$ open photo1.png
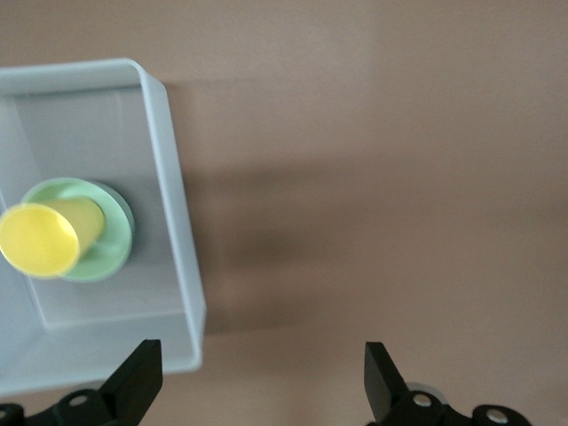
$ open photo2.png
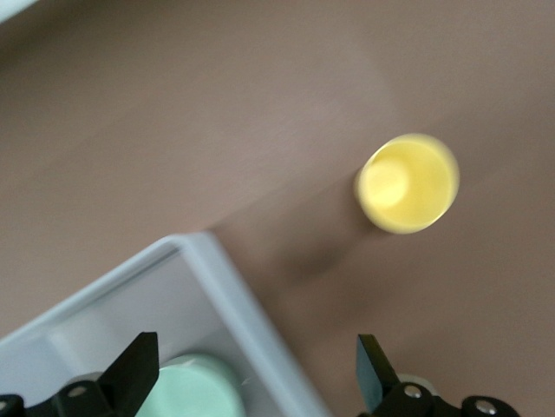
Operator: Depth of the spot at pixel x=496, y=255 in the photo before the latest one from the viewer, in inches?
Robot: The spot at pixel x=496, y=255 in the photo before the latest one sits about 19.2 inches away.
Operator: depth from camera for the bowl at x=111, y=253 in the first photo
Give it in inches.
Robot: The camera is 15.7 inches from the bowl at x=111, y=253 in the first photo.
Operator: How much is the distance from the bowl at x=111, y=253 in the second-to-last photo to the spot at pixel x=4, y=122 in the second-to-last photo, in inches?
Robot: 7.4 inches or so.
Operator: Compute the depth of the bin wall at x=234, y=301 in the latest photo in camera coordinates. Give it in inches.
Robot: Maybe 11.5 inches.
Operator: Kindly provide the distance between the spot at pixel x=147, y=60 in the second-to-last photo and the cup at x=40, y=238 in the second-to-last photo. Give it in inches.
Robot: Roughly 8.5 inches.
